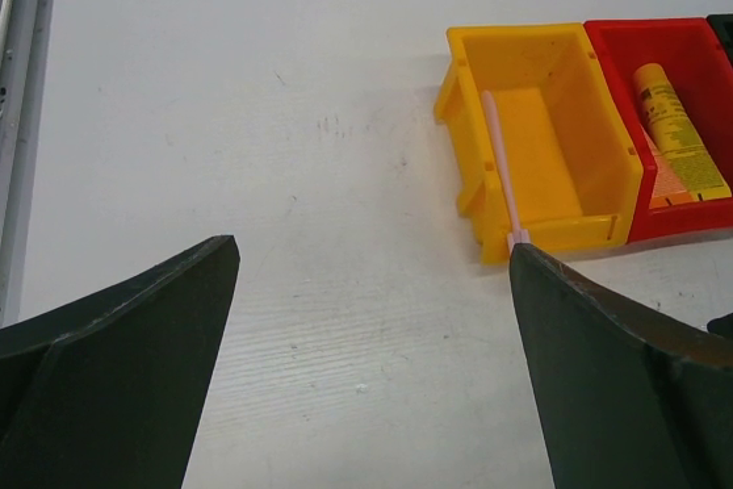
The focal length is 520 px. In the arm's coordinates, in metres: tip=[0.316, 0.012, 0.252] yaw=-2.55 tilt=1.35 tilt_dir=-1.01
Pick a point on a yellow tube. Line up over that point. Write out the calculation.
Yellow tube: at (675, 137)
Spot straight below the gripper: (338, 367)
Error right in the picture ~ 0.275 m
Error up in the picture ~ 0.189 m
Picture right, in the arm's axes = (cos(yaw), sin(yaw)) = (cos(-2.55), sin(-2.55)) = (-0.830, -0.558)
Picture up, in the arm's axes = (-sin(yaw), cos(yaw)) = (0.558, -0.830)
Move = error right * picture right + error up * picture up = 0.275 * (-0.830, -0.558) + 0.189 * (0.558, -0.830) = (-0.123, -0.310) m
Goal = tip + move = (0.316, 0.012) + (-0.123, -0.310) = (0.193, -0.298) m
Length of the move = sqrt((-0.123)**2 + (-0.310)**2) = 0.334 m
Lined up before the move (within 0.02 m)? 0.334 >= 0.02, so no
